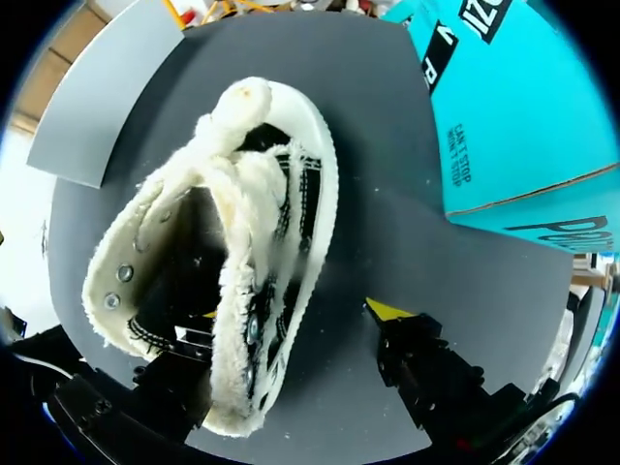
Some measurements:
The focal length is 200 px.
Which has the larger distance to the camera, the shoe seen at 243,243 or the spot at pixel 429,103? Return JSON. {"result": "spot at pixel 429,103"}
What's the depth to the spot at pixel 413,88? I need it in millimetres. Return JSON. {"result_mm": 149}
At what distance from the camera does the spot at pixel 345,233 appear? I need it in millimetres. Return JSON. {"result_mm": 143}
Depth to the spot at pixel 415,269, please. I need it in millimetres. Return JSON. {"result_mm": 137}
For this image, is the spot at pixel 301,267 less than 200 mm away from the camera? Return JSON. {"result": true}
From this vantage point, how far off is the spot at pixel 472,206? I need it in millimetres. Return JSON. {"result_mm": 101}
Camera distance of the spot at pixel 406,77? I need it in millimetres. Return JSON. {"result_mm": 151}
